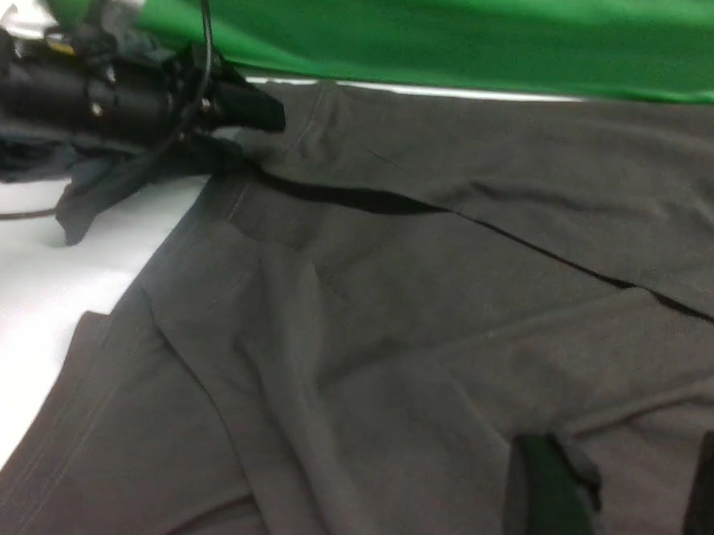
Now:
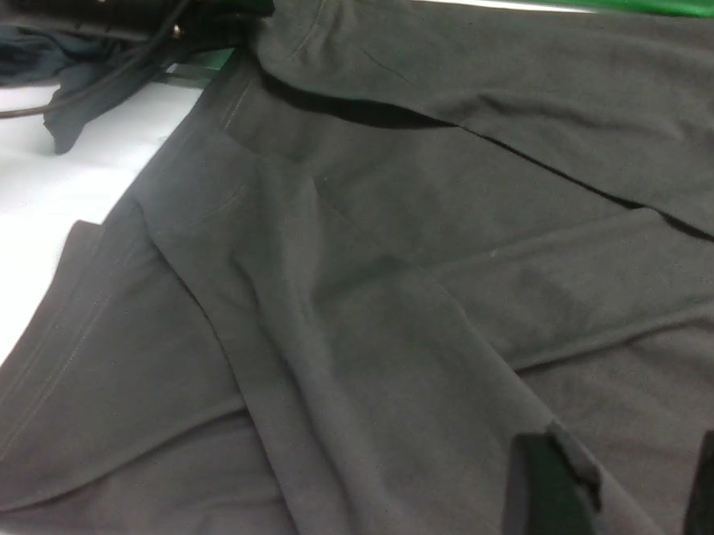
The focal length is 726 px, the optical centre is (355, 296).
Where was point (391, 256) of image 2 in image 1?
[392, 338]
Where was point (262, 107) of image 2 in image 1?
[265, 197]
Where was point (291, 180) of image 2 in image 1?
[293, 267]
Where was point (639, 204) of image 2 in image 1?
[630, 284]
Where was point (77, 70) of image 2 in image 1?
[88, 166]
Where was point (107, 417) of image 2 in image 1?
[114, 506]
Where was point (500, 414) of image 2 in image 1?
[503, 495]
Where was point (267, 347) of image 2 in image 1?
[272, 432]
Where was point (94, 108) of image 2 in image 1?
[103, 201]
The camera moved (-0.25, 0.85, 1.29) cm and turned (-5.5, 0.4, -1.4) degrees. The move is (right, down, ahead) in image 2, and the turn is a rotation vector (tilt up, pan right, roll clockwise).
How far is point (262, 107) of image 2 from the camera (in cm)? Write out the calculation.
In image 1: (265, 197)
Lens distortion: small
Corrected for the turn = (265, 197) rotated by (5.5, -0.4, 1.4) degrees = (262, 122)
Shift in y = 122 - 107 = 15 px
Pixels from centre = 122 - 296 = -174 px
Depth = (focal length × move down - pixels from centre × move ahead) / shift = (726 × 0.85 - (-174) × 1.29) / 15 = (617.1 - (-224.46)) / 15 = 841.56 / 15 = 56.1 cm
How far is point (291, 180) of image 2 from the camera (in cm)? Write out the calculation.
In image 1: (293, 267)
Lens distortion: small
Corrected for the turn = (293, 267) rotated by (5.5, -0.4, 1.4) degrees = (289, 195)
Shift in y = 195 - 180 = 15 px
Pixels from centre = 195 - 296 = -101 px
Depth = (focal length × move down - pixels from centre × move ahead) / shift = (726 × 0.85 - (-101) × 1.29) / 15 = (617.1 - (-130.29)) / 15 = 747.39 / 15 = 49.8 cm
